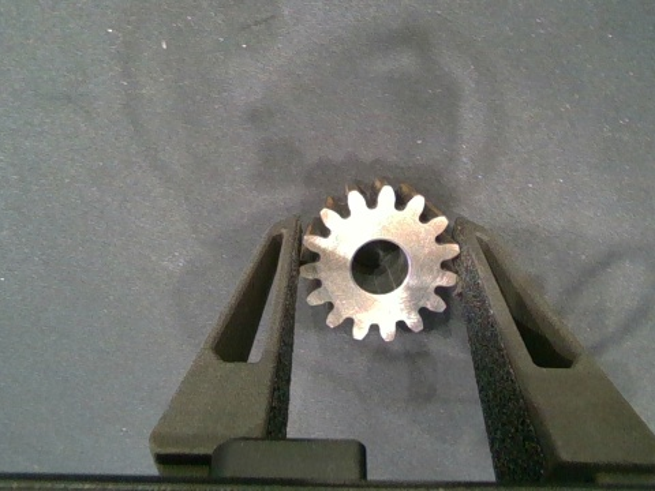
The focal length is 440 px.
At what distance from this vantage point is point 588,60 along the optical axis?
0.123 m

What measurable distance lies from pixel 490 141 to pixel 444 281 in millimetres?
46

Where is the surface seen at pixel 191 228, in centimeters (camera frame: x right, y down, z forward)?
(-4.1, -0.5, 13.6)

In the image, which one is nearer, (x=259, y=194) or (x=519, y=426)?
(x=519, y=426)

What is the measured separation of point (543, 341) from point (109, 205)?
122 mm

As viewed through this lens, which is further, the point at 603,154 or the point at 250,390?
the point at 603,154

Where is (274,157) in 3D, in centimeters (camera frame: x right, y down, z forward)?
(-1.5, -2.6, 13.1)

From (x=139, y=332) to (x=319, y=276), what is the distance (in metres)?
0.069

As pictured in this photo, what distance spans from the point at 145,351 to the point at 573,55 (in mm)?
159

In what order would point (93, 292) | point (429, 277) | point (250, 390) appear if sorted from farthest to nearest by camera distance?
1. point (93, 292)
2. point (429, 277)
3. point (250, 390)

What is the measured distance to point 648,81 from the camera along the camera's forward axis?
12.5cm

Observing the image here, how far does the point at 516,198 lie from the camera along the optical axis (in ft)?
0.438

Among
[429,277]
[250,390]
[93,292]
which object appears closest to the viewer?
[250,390]

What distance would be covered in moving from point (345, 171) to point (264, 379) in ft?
0.244

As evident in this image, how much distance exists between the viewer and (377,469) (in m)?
0.161

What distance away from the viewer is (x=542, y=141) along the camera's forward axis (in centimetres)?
12.9

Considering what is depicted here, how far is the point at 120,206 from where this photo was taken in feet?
0.441

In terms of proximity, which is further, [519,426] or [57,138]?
[57,138]

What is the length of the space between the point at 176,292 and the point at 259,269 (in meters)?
0.050

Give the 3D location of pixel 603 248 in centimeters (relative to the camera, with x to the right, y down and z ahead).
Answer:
(8.8, 0.1, 13.8)

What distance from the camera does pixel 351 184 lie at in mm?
132

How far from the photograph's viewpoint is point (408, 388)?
15.1 centimetres

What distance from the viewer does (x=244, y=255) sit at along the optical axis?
0.454 ft
